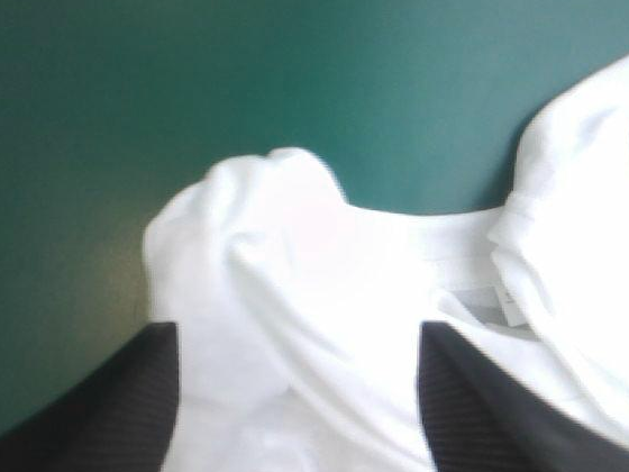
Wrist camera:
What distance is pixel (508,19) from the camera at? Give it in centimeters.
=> 19.8 cm
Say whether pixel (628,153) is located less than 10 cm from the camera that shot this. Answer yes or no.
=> no
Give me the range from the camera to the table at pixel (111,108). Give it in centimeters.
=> 20.9 cm
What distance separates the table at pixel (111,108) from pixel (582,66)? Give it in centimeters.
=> 17.2 cm
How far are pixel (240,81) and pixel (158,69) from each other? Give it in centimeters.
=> 3.2 cm
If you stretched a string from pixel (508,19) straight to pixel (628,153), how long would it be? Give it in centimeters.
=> 6.3 cm
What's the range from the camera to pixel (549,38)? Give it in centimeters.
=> 19.8 cm
